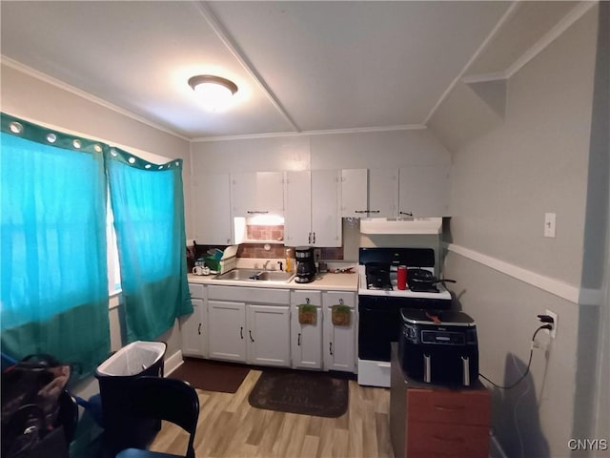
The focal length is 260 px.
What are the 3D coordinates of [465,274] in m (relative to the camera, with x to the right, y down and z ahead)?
(1.37, 0.38, 2.17)

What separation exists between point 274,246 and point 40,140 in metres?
2.18

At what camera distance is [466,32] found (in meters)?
1.24

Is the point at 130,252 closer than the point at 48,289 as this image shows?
No

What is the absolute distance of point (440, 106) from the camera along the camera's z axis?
6.89 feet

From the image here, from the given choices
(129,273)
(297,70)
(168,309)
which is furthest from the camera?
(168,309)

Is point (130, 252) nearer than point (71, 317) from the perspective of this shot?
No

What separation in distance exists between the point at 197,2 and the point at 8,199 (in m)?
1.41

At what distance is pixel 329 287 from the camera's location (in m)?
2.50

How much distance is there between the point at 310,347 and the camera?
2.57 m

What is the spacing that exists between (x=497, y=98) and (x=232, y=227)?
2615 mm

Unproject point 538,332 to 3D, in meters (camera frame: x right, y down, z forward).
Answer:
(1.19, 0.53, 1.30)

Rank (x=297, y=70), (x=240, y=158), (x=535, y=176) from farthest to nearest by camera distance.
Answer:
(x=240, y=158)
(x=297, y=70)
(x=535, y=176)

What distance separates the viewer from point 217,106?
2045 mm

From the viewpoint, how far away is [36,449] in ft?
3.90

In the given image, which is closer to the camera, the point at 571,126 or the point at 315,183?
the point at 571,126

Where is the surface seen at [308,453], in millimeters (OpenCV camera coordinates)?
(23, 1526, 1738)

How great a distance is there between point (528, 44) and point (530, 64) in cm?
11

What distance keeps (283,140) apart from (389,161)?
120cm

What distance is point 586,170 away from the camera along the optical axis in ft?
3.41

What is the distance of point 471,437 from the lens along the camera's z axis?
1.33m

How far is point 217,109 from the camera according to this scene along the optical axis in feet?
7.03

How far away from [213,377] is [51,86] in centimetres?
268
